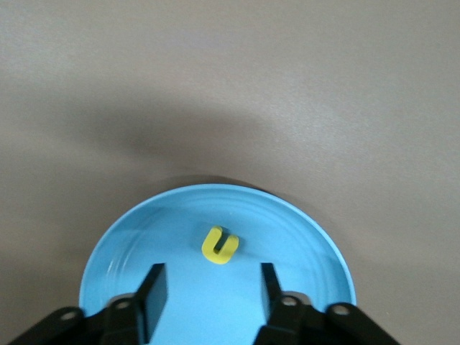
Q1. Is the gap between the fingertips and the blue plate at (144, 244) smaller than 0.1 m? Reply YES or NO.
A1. YES.

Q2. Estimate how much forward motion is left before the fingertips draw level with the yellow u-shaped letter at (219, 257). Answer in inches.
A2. Approx. 1.2 in.

